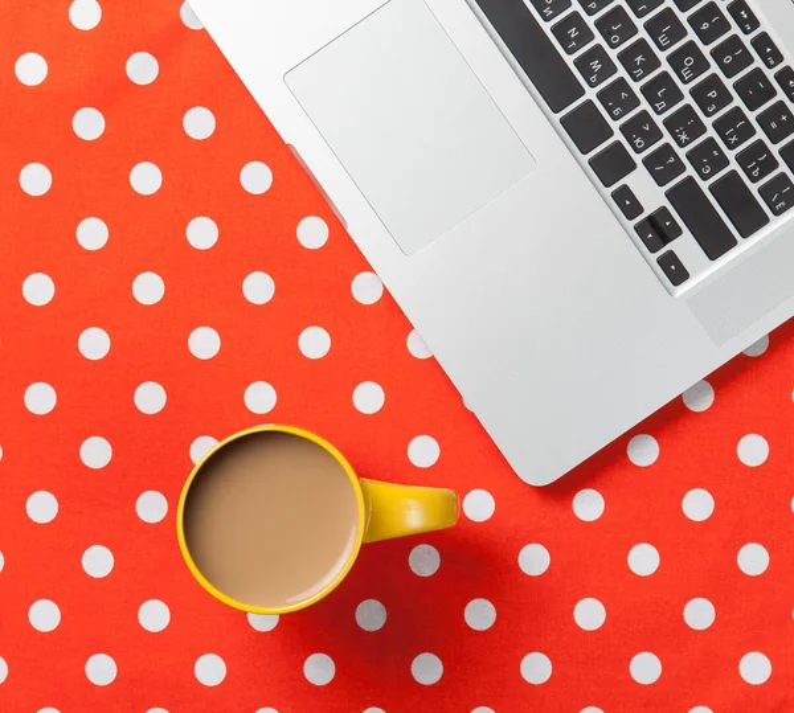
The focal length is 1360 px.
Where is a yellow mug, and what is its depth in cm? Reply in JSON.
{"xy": [372, 515], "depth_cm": 60.6}
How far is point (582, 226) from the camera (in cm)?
63.5
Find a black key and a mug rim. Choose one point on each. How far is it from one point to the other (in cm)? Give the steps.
Black key: pixel (702, 218), depth ≈ 62.8 cm
Mug rim: pixel (197, 471), depth ≈ 59.7 cm
Difference across the image ≈ 25.6 cm
Depth difference = 62.8 − 59.7 = 3.1 cm
Distance = √(difference across the image² + depth difference²) = √(25.6² + 3.1²) = 25.8 cm
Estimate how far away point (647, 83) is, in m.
0.62
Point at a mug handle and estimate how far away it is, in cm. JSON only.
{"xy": [405, 509], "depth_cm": 60.1}
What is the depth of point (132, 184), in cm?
67.3
